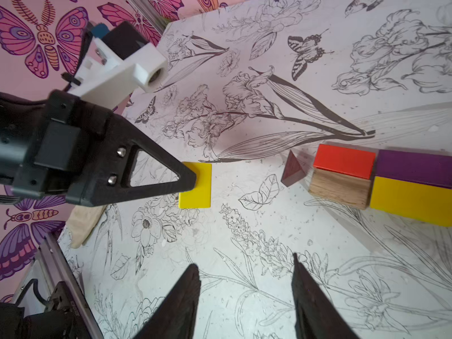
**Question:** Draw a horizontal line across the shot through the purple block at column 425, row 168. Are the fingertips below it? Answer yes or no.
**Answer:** yes

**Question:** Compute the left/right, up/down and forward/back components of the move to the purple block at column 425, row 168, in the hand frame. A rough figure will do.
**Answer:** right 17 cm, up 0 cm and forward 10 cm

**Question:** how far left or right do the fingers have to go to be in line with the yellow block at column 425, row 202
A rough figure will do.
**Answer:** right 17 cm

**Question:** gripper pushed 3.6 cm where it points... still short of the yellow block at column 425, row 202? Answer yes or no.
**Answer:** yes

